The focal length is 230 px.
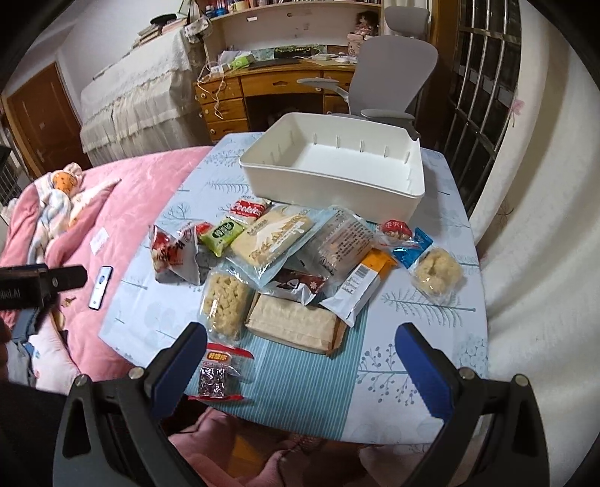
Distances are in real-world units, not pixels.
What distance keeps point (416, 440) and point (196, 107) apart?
1.860 m

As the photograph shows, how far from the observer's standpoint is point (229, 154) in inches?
21.42

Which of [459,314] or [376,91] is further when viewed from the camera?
[376,91]

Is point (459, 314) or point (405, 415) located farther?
point (459, 314)

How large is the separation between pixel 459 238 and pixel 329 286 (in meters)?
0.266

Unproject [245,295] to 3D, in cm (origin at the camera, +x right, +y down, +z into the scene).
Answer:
(-7.4, 5.1, 30.0)

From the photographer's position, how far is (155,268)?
31.6 cm

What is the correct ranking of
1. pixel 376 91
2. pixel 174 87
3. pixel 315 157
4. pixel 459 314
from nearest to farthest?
1. pixel 459 314
2. pixel 315 157
3. pixel 376 91
4. pixel 174 87

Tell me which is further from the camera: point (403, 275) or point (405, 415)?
point (403, 275)

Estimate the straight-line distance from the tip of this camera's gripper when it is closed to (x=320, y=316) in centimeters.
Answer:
16.1

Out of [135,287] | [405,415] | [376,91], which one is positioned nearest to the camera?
[405,415]

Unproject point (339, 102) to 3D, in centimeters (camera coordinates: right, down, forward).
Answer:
(21.4, -86.7, 106.8)

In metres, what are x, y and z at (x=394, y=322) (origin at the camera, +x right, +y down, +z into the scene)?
(0.125, 0.087, 0.283)

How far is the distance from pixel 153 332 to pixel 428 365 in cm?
36.4

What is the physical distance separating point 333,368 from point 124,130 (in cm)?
208.0

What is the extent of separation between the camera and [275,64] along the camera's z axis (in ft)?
3.276

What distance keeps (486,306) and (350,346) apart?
9.58 inches

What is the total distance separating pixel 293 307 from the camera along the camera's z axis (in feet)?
0.962

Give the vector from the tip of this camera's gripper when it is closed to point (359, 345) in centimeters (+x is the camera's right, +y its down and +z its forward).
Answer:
(7.3, 7.5, 14.2)

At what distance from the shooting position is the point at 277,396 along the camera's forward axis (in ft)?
0.797

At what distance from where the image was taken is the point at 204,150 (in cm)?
80.0

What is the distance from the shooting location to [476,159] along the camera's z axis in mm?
537

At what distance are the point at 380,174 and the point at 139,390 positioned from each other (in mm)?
508

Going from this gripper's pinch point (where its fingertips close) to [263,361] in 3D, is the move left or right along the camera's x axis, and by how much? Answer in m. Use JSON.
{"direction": "left", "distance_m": 0.049}

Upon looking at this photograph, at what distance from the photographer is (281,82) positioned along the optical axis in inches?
40.03

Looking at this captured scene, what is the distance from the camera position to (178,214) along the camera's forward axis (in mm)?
431

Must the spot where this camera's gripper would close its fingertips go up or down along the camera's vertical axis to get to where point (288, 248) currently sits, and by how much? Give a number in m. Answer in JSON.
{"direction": "up", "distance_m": 0.048}
